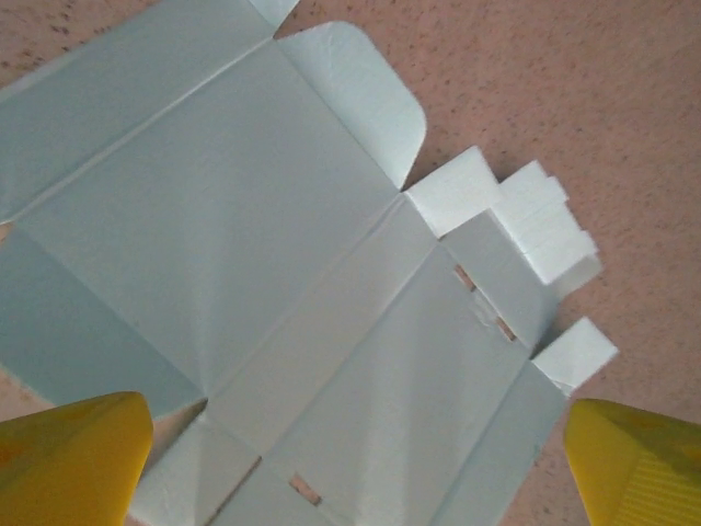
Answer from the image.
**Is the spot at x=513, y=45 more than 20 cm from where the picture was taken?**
yes

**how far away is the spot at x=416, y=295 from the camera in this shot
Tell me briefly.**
Depth: 24.1 cm.

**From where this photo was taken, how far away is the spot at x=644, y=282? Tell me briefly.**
About 34.3 cm from the camera.

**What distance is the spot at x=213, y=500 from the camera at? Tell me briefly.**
Roughly 18.4 cm from the viewpoint.

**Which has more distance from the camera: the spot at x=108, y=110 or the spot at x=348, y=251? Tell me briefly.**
The more distant is the spot at x=348, y=251.

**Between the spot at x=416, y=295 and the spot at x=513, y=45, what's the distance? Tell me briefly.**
It's about 19.3 cm.

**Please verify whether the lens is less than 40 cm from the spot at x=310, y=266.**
yes

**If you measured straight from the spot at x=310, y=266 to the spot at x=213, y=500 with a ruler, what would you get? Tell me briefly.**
11.3 cm

